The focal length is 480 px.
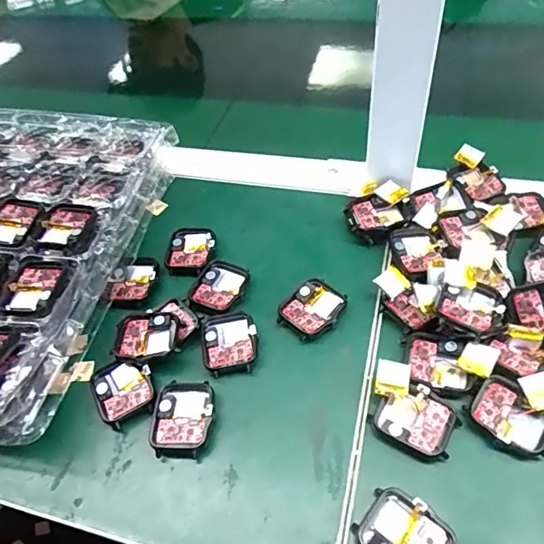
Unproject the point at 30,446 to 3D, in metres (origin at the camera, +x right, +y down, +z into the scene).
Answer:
(-0.156, 0.113, 0.308)

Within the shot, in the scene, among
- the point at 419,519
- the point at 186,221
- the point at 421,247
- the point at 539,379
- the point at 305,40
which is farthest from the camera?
the point at 305,40

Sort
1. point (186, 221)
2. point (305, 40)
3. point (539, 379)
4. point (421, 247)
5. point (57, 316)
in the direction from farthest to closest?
point (305, 40)
point (186, 221)
point (421, 247)
point (57, 316)
point (539, 379)

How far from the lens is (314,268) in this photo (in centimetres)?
37.1

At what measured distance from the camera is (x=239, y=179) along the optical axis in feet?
1.493

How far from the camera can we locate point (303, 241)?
1.286 feet

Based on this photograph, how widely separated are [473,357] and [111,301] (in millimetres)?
258

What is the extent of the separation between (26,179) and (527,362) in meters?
0.405

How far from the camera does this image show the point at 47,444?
308mm

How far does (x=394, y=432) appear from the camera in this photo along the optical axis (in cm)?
28.3

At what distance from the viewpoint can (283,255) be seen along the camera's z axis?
1.271ft

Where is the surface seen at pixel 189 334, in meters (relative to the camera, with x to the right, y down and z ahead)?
(-0.058, 0.044, 0.335)

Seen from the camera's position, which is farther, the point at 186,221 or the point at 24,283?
the point at 186,221

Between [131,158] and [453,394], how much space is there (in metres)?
0.309

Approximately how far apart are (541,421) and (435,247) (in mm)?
134

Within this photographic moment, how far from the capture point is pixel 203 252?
15.14 inches

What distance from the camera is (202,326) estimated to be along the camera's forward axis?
0.338 m

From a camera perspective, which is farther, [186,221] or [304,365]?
[186,221]

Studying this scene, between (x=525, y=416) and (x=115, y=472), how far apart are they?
249 mm

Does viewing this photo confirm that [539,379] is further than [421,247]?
No

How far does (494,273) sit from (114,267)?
279 millimetres

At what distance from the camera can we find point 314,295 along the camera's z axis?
0.351 metres

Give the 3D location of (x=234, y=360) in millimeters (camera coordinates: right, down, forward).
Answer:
(-26, 60, 324)
